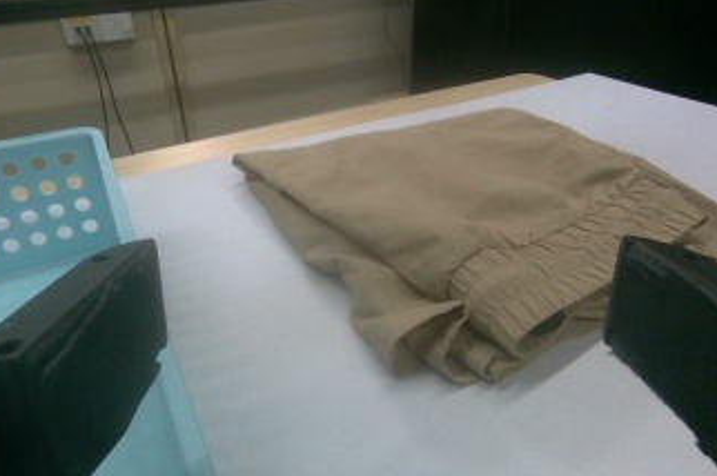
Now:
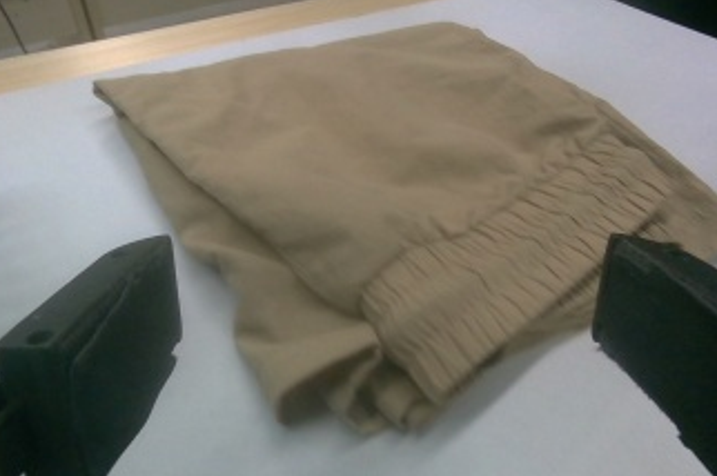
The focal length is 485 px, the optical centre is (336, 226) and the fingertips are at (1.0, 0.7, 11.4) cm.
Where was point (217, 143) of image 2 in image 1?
[331, 190]
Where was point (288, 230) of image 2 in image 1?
[393, 239]
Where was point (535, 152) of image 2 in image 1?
[583, 197]
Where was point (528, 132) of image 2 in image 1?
[576, 182]
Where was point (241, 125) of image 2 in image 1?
[346, 181]
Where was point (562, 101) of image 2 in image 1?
[603, 157]
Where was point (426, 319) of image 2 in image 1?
[501, 290]
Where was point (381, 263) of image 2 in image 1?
[464, 257]
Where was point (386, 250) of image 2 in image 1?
[467, 247]
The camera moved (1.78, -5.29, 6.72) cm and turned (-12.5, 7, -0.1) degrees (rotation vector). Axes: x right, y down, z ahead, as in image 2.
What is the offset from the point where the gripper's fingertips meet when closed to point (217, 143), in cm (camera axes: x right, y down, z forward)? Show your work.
In image 1: (331, 190)
Lens distortion: small
Corrected for the turn = (331, 190) rotated by (12.5, -7, 0.1) degrees = (270, 79)
Disparity in y = 79 − 143 = -64 px
Pixels from centre = 79 − 226 = -147 px
Depth = (focal length × move down − pixels from centre × move ahead) ÷ disparity = (485 × (-5.29) − (-147) × 6.72) ÷ (-64) = (-2565.65 − (-987.84)) ÷ (-64) = -1577.81 ÷ (-64) = 24.7 cm
Right of the camera = (x − centre x) × depth ÷ focal length = (217 − 336) × 24.7 ÷ 485 = -6.1 cm
Down from the camera = (y − centre y) × depth ÷ focal length = (143 − 226) × 24.7 ÷ 485 = -4.2 cm
From the fingertips = (right, down, depth) − fingertips = (-6.1, -4.2, 24.7) − (1.0, 0.7, 11.4) = (-7.1, -4.9, 13.3) cm
Between the fingers? no
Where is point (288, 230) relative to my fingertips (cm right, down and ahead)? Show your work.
In image 1: (393, 239)
Lens distortion: small
Corrected for the turn = (393, 239) rotated by (12.5, -7, 0.1) degrees = (334, 132)
Disparity in y = 132 − 230 = -98 px
Pixels from centre = 132 − 226 = -94 px
Depth = (focal length × move down − pixels from centre × move ahead) ÷ disparity = (485 × (-5.29) − (-94) × 6.72) ÷ (-98) = (-2565.65 − (-631.68)) ÷ (-98) = -1933.97 ÷ (-98) = 19.7 cm
Right of the camera = (x − centre x) × depth ÷ focal length = (288 − 336) × 19.7 ÷ 485 = -1.9 cm
Down from the camera = (y − centre y) × depth ÷ focal length = (230 − 226) × 19.7 ÷ 485 = 0.2 cm
From the fingertips = (right, down, depth) − fingertips = (-1.9, 0.2, 19.7) − (1.0, 0.7, 11.4) = (-2.9, -0.5, 8.3) cm
Between the fingers? no
